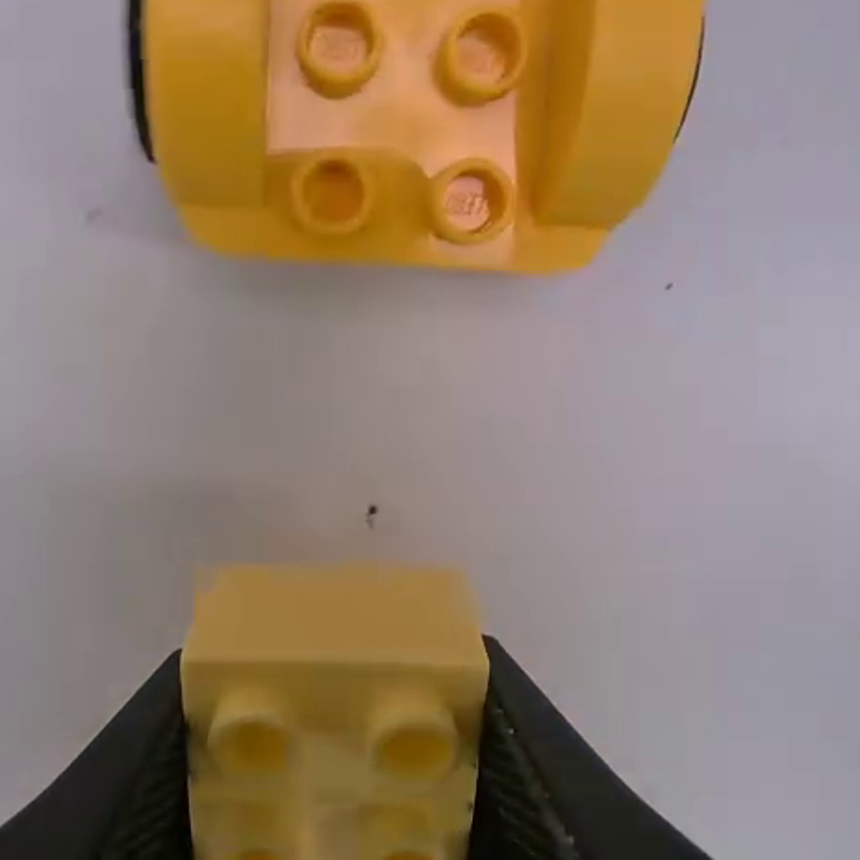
Estimate the distance between the fingertips and the studded yellow block at <332, 720>.
Answer:
1.9 cm
